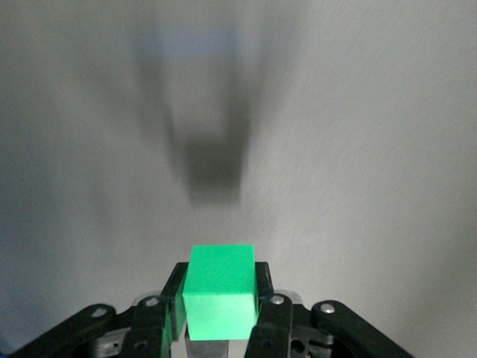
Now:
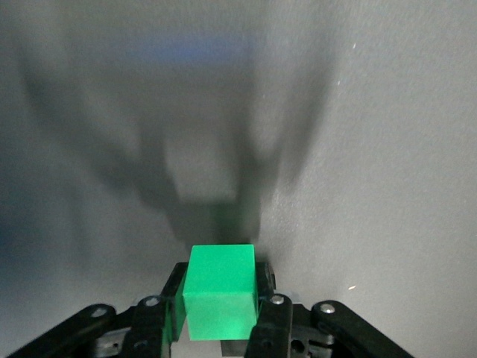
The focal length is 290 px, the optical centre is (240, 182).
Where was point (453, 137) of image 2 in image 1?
[328, 218]
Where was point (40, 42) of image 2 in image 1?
[57, 176]
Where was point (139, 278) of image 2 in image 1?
hidden
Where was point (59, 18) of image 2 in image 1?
[68, 163]
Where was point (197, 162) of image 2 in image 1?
[161, 238]
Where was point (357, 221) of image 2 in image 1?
[276, 270]
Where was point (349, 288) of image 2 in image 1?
hidden
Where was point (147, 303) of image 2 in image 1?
on the gripper
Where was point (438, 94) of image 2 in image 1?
[311, 195]
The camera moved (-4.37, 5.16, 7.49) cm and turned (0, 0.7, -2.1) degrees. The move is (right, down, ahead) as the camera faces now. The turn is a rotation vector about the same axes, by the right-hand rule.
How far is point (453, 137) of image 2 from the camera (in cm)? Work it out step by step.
In image 1: (328, 218)
Lens distortion: small
With the camera's turn undone = (328, 218) rotated by (0, -0.7, 2.1) degrees = (323, 221)
Disparity in x = 323 − 453 = -130 px
Pixels from centre = 323 − 240 = 83 px
Depth = (focal length × move right − pixels from centre × move ahead) / disparity = (290 × (-4.37) − 83 × 7.49) / (-130) = (-1267.3 − 621.67) / (-130) = -1888.97 / (-130) = 14.5 cm
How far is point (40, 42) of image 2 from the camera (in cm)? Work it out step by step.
In image 1: (57, 176)
Lens distortion: small
With the camera's turn undone = (57, 176) rotated by (0, -0.7, 2.1) degrees = (52, 169)
Disparity in y = 169 − 42 = 127 px
Pixels from centre = 169 − 182 = -13 px
Depth = (focal length × move down − pixels from centre × move ahead) / disparity = (290 × 5.16 − (-13) × 7.49) / 127 = (1496.4 − (-97.37)) / 127 = 1593.77 / 127 = 12.5 cm
